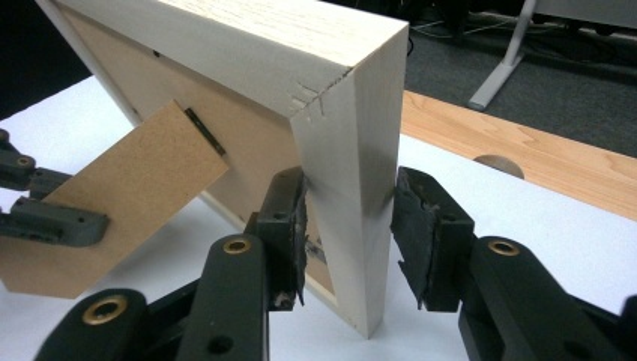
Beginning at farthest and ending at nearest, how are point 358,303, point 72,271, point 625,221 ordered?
point 625,221 → point 72,271 → point 358,303

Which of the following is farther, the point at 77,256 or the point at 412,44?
the point at 412,44

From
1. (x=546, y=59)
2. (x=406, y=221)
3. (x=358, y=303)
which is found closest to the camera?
(x=406, y=221)

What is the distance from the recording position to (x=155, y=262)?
0.264m

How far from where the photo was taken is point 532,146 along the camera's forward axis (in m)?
0.336

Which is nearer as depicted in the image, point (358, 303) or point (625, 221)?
point (358, 303)

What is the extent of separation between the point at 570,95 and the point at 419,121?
1330 mm

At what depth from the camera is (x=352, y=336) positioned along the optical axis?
0.696 ft

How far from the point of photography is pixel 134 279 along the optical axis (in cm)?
25.6

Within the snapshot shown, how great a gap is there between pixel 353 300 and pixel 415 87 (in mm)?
1404

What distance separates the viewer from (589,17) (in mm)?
1229

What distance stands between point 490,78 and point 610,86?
1.542ft

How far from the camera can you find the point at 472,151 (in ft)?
1.115

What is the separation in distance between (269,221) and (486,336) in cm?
4.9

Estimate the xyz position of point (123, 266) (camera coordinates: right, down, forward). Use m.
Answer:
(-0.158, 0.071, 0.264)

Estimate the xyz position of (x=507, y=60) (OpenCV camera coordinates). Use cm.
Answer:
(83.4, -52.5, 143.1)

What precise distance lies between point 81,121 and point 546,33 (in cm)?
193.1

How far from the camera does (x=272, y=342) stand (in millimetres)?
214

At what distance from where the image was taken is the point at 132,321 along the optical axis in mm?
52

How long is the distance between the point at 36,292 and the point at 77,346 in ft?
0.708

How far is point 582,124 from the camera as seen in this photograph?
1203mm

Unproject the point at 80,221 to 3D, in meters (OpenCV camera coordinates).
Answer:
(-0.125, 0.022, 0.171)

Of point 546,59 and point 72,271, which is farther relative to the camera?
point 546,59
